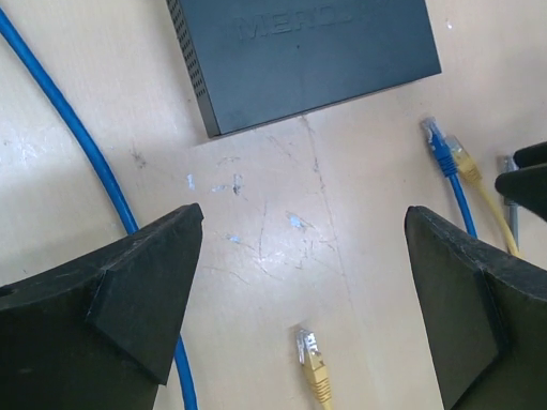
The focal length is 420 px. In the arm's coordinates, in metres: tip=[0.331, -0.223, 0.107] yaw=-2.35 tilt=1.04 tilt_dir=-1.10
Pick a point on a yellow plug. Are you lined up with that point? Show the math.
Yellow plug: pixel (468, 167)
Spot straight below the gripper: (228, 207)
Error right in the image ≈ 0.181 m
Error up in the image ≈ 0.027 m
Image right, in the arm's axes = (cos(yaw), sin(yaw)) = (cos(-2.35), sin(-2.35)) = (-0.703, -0.711)
Image up, in the arm's axes = (-sin(yaw), cos(yaw)) = (0.711, -0.703)
Move = error right · image right + error up · image up = 0.181 · (-0.703, -0.711) + 0.027 · (0.711, -0.703) = (-0.108, -0.148) m
Goal = tip + move = (0.331, -0.223) + (-0.108, -0.148) = (0.223, -0.371) m
Length of the move = √((-0.108)² + (-0.148)²) = 0.183 m
Lined up (within 0.02 m)? 0.183 ≥ 0.02, so no
